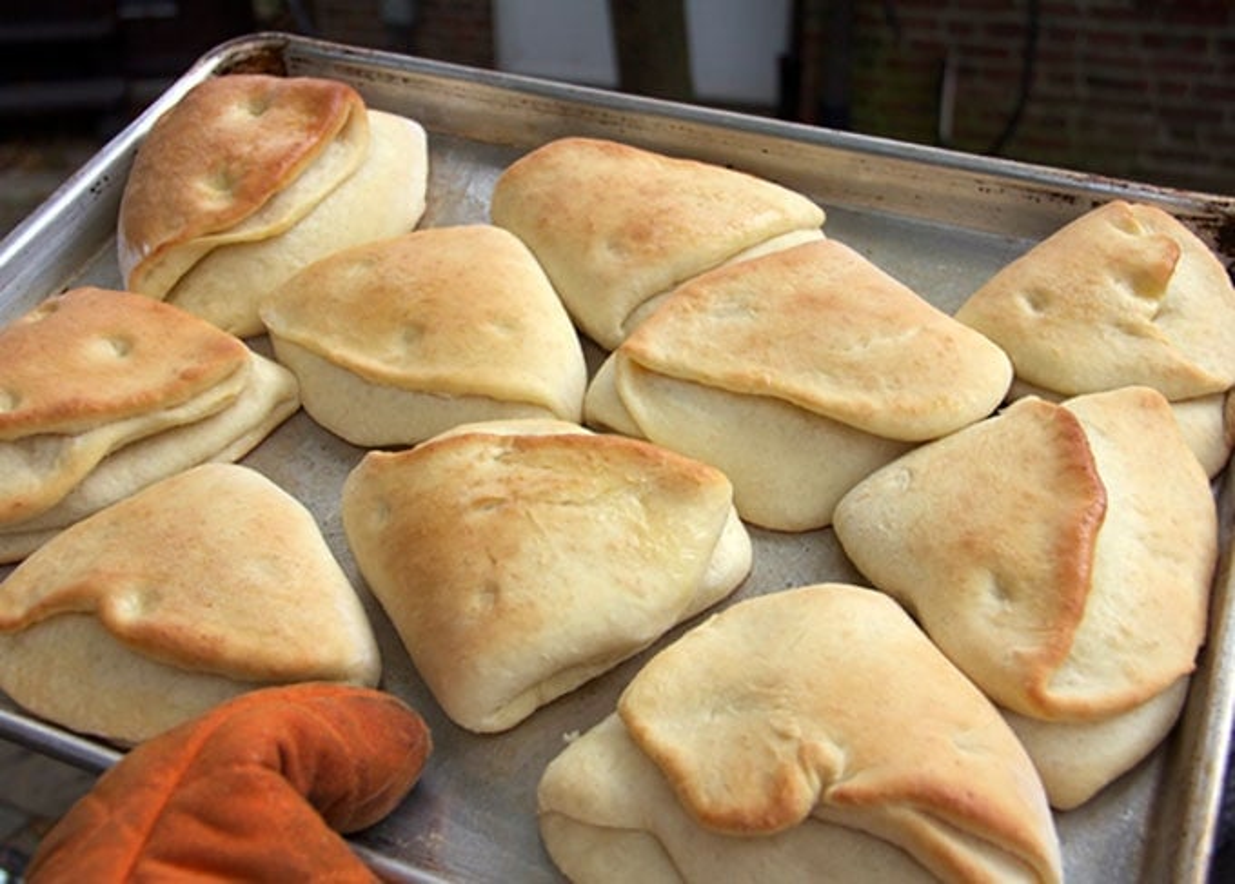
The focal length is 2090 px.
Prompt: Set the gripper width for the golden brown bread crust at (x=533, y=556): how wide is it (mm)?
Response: 106 mm

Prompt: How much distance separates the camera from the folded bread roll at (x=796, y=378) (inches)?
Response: 24.0 in

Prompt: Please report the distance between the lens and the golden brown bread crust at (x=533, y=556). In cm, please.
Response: 57.0 cm

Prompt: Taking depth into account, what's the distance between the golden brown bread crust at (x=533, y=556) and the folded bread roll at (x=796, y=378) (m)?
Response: 0.099 m

